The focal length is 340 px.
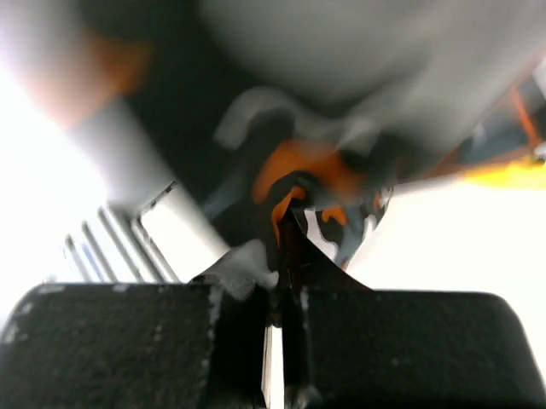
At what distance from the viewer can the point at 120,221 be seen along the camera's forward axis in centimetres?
46.3

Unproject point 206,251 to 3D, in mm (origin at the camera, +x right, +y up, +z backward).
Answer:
(-96, -71, -426)

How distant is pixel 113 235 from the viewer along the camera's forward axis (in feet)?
1.477

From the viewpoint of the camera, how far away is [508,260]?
356 mm

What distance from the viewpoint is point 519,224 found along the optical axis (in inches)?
14.53

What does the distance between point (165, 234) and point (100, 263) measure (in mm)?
95

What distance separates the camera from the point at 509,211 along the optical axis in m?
0.377

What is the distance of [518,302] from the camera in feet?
1.098

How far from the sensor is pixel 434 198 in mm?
405

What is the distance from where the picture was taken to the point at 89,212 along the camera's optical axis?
17.24 inches

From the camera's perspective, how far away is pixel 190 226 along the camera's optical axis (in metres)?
0.449

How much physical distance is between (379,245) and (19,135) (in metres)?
0.410

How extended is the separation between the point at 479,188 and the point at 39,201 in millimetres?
534

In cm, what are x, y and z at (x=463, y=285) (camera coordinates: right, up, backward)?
(20.2, -9.8, -35.3)

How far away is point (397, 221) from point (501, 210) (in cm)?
11.8

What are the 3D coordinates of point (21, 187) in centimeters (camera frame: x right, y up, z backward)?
(-29.2, 1.1, -35.9)

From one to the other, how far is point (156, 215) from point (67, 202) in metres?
0.113

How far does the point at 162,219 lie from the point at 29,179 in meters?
0.164
